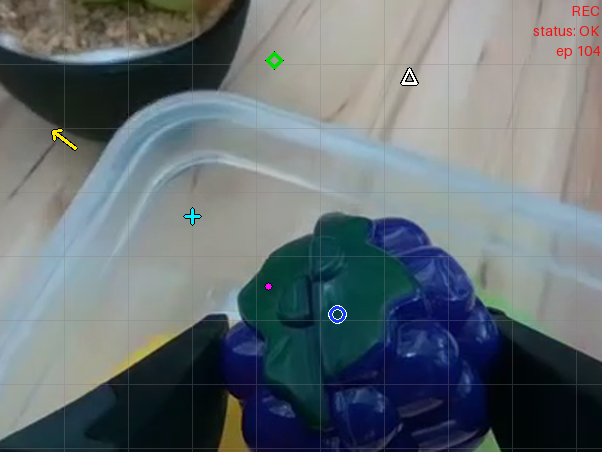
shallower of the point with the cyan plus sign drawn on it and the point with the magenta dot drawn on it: The point with the magenta dot drawn on it.
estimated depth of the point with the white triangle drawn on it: 25.4 cm.
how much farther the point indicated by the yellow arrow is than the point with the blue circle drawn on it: 13.5 cm.
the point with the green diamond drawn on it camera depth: 24.9 cm.
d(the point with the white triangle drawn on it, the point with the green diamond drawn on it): 6.4 cm.
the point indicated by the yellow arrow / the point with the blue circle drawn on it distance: 17.8 cm.
